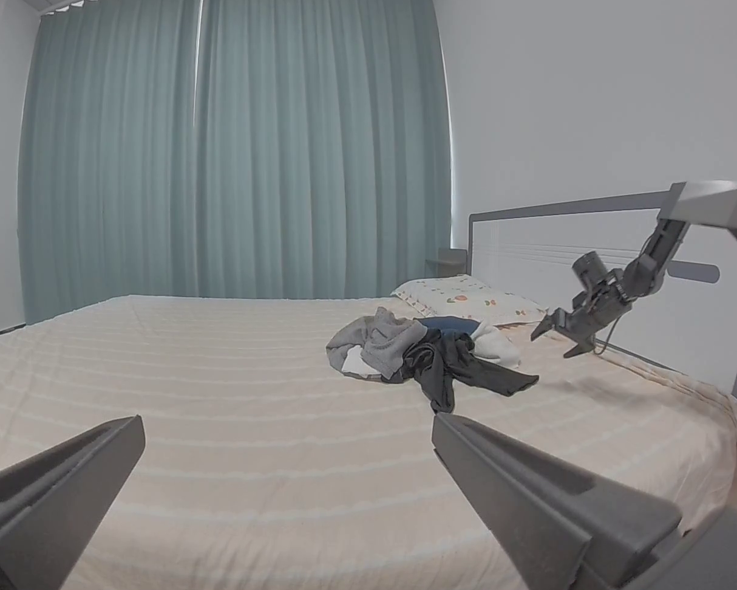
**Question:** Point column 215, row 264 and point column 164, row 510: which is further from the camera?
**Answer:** Point column 215, row 264

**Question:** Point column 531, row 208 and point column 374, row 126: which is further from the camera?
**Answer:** Point column 374, row 126

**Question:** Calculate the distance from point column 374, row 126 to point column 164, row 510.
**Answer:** 2.10 meters

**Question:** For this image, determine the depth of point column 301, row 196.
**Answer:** 1.86 meters

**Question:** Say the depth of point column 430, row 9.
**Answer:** 1.79 meters

